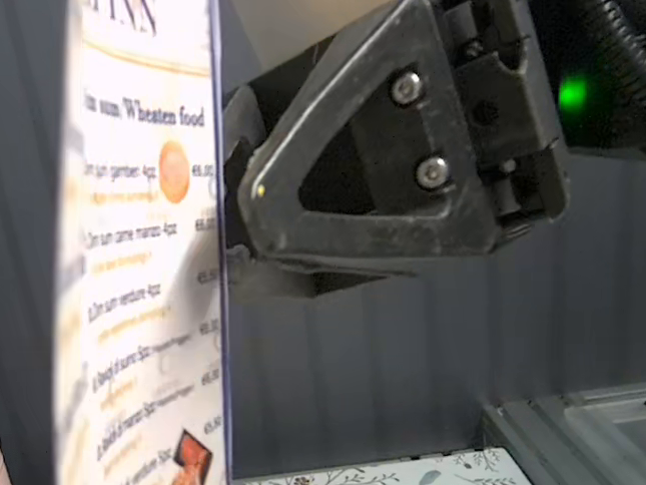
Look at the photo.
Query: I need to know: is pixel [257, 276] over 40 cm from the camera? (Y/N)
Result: N
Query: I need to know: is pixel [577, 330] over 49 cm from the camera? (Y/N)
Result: Y
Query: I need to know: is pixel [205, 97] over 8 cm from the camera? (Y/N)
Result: Y
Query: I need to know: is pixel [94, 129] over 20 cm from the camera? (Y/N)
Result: N
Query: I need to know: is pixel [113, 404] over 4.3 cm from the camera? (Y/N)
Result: Y
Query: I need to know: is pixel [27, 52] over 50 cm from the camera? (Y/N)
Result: Y
